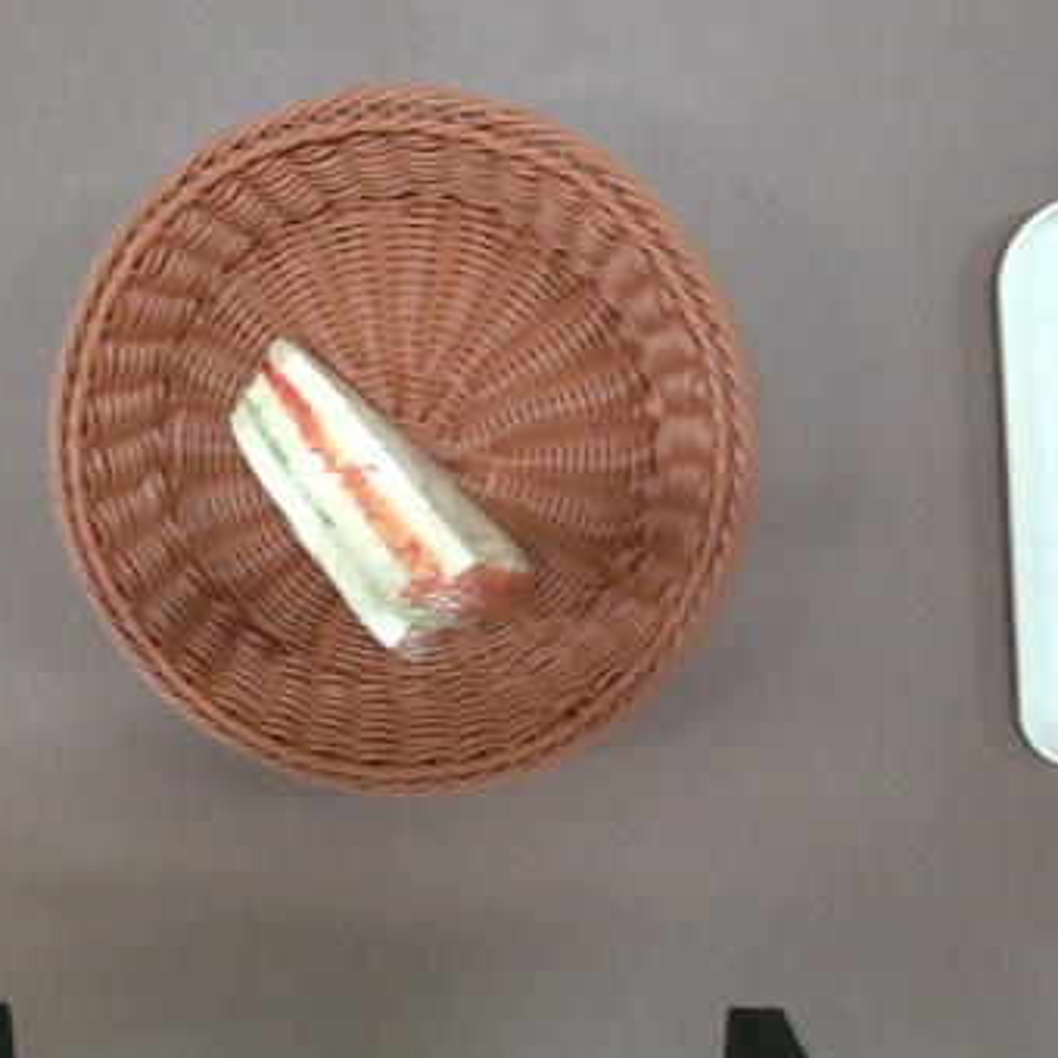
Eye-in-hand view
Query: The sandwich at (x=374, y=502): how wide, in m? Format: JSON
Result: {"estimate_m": 0.057}
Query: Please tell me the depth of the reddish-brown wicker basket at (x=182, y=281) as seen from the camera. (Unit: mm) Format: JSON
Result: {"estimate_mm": 510}
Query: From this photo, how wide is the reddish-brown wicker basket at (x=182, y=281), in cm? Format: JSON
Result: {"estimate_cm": 29.1}
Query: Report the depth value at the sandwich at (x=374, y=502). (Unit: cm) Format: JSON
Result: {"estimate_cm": 46.4}
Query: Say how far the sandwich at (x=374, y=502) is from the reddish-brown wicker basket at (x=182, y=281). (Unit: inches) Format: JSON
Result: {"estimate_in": 5.4}
